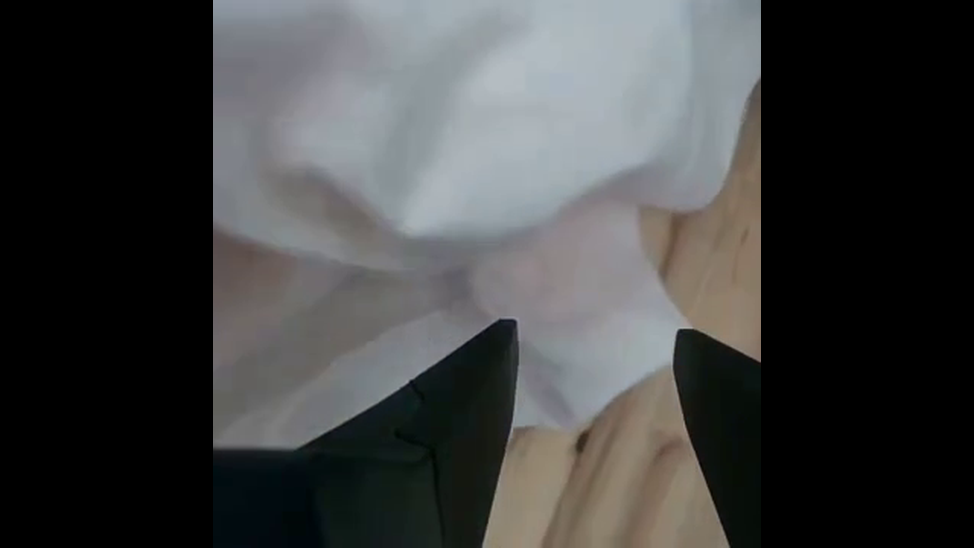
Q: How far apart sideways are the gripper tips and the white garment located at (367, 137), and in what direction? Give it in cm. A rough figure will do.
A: Left: 6 cm.
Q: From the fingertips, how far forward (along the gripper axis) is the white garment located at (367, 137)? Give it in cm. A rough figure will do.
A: ~3 cm.
